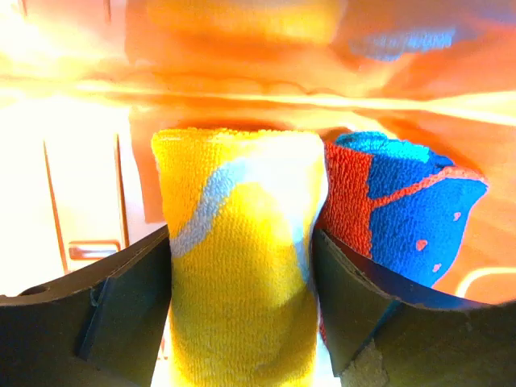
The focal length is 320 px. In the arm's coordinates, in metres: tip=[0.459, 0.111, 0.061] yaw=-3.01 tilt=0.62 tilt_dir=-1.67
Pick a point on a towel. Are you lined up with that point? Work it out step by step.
Towel: pixel (244, 193)
Going straight down, the gripper lands at: (245, 233)
Offset right in the image ≈ -0.004 m
Offset up in the image ≈ 0.031 m
Image right, in the arm's axes = (cos(yaw), sin(yaw)) = (cos(-3.01), sin(-3.01)) = (-0.991, -0.131)
Image up, in the arm's axes = (-sin(yaw), cos(yaw)) = (0.131, -0.991)
Move = offset right × image right + offset up × image up = -0.004 × (-0.991, -0.131) + 0.031 × (0.131, -0.991) = (0.008, -0.030) m
Target = tip + move = (0.459, 0.111) + (0.008, -0.030) = (0.467, 0.081) m
Length of the move = √(0.008² + (-0.030)²) = 0.031 m
Lined up (within 0.02 m)? 0.031 ≥ 0.02, so no
